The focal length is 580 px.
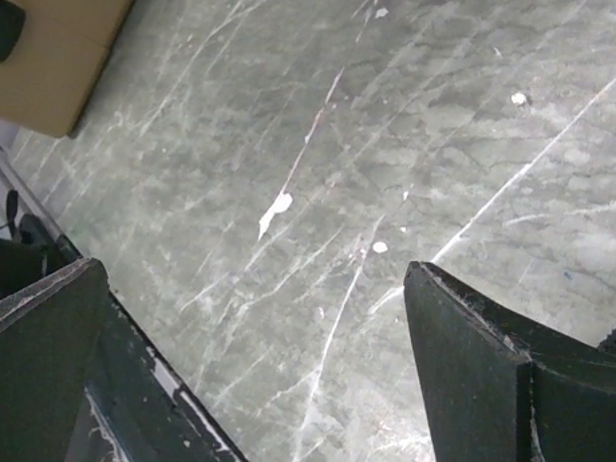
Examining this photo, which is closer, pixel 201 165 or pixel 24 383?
pixel 24 383

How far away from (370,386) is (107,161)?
0.349 meters

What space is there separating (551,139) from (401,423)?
0.138m

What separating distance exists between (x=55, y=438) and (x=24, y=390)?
2.1cm

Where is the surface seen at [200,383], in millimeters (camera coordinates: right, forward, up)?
(-66, 355, -92)

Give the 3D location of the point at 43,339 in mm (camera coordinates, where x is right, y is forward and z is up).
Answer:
(-51, 110, -21)

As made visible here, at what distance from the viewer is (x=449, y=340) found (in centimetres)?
11.4

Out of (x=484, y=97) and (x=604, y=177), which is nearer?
(x=604, y=177)

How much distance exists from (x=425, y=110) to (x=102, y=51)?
1.302ft

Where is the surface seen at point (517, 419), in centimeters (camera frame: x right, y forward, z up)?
(2.9, 8.4, -2.6)

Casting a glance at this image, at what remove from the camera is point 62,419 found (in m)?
0.120

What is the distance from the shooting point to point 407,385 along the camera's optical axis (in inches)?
10.38

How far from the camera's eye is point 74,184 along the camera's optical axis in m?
0.552

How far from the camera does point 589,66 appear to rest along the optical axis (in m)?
0.246

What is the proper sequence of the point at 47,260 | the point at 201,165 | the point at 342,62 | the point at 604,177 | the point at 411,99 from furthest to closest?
1. the point at 47,260
2. the point at 201,165
3. the point at 342,62
4. the point at 411,99
5. the point at 604,177

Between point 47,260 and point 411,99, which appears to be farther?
point 47,260

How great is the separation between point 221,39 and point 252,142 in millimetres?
114

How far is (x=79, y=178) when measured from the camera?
1.800ft

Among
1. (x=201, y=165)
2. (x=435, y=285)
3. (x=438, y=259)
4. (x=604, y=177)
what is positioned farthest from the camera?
(x=201, y=165)

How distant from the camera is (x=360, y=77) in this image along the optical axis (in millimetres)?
334

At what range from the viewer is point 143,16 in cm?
55.0

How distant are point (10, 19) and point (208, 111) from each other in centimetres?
21.1

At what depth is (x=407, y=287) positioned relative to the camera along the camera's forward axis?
0.490 feet
